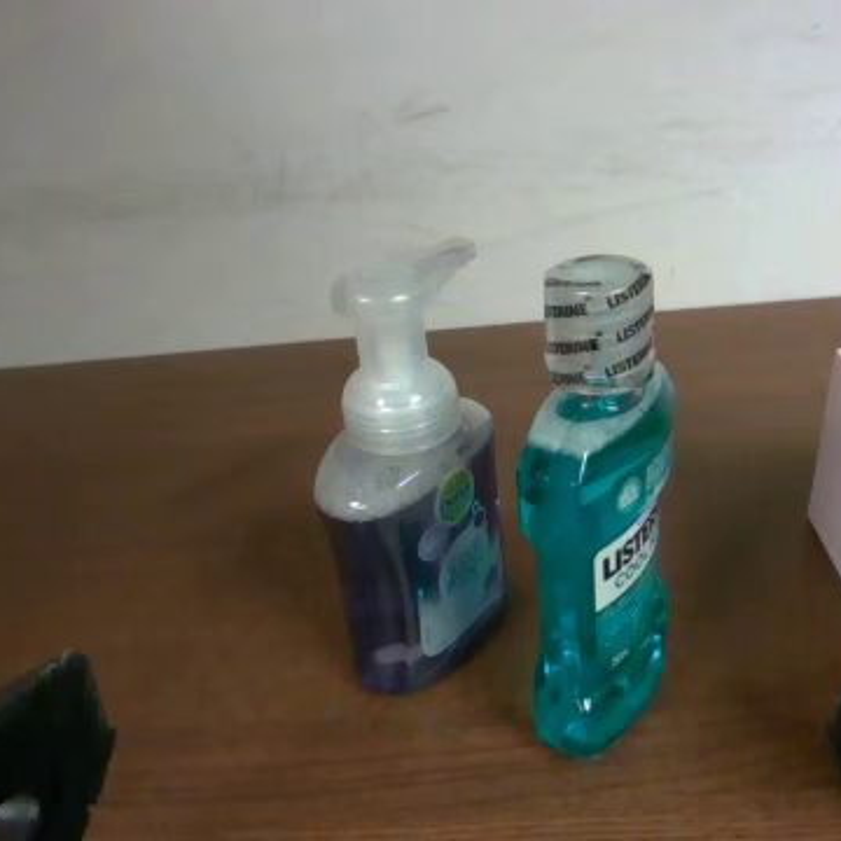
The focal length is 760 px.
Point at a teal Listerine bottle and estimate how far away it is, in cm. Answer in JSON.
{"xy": [596, 459], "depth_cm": 21.2}
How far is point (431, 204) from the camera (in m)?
0.581
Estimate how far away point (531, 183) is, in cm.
57.4
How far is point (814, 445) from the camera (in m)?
0.435
